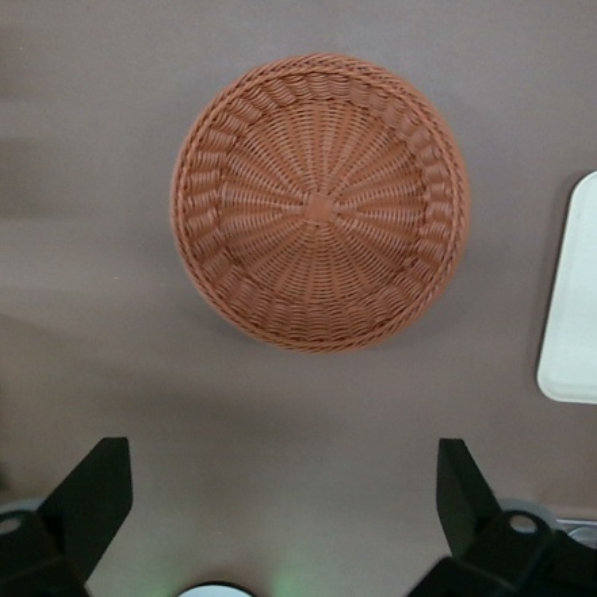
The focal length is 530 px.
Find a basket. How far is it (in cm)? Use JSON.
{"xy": [318, 194], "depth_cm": 55.1}
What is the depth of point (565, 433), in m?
0.632
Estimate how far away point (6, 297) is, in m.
0.607
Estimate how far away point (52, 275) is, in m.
0.599
